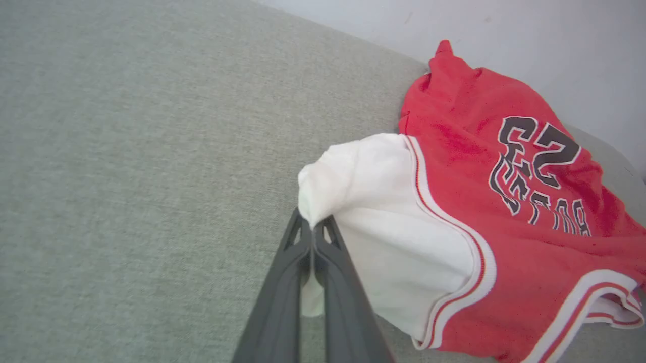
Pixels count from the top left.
Pixel (207, 71) and pixel (136, 316) differ in depth, and the closer of them is pixel (136, 316).
Comparing pixel (301, 105) with pixel (422, 24), the nearer to the camera is pixel (301, 105).
Going straight from pixel (501, 185) to pixel (422, 24) covers 34.3 cm.
